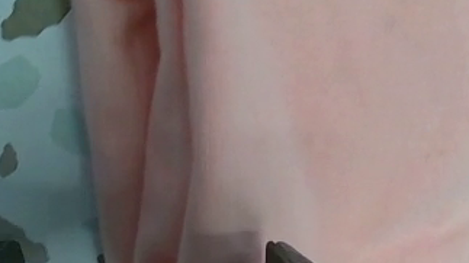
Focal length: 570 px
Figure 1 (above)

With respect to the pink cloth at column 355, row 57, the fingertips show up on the left side of the frame.
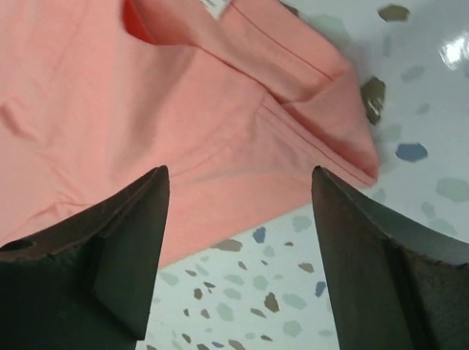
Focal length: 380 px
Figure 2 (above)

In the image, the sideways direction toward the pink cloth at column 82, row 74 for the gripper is left.
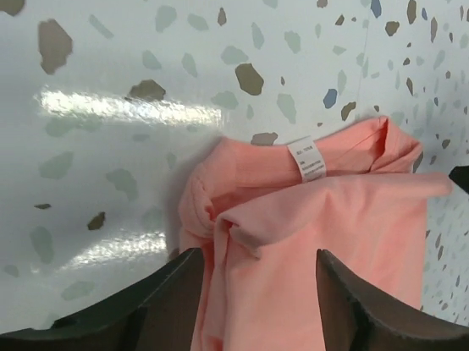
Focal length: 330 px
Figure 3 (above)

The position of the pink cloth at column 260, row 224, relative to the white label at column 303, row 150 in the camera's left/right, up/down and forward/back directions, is 1.1 inches to the left, 1.8 inches down and 2.5 inches back.
